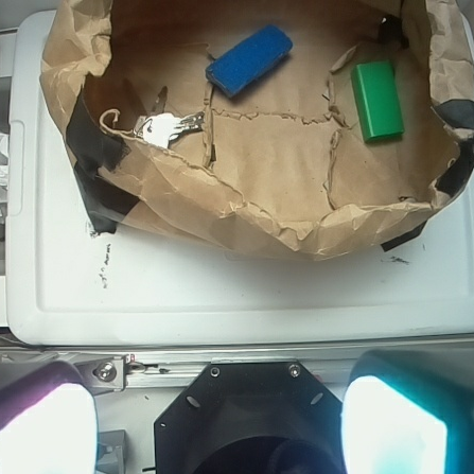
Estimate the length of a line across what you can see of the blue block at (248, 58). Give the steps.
Actual span ≈ 3.0 cm
Edges: (238, 44), (260, 75)
Span in the image = √((260 − 238)² + (75 − 44)²) = 38 px
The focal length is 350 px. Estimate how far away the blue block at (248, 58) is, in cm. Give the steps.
Distance = focal length × actual span ÷ span in the image = 350 × 3.0 ÷ 38 = 27.6 cm
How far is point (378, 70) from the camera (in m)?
0.273
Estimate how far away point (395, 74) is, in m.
0.276
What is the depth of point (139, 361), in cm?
28.2
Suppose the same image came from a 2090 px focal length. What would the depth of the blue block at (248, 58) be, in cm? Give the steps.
Distance = focal length × actual span ÷ span in the image = 2090 × 3.0 ÷ 38 = 165.0 cm
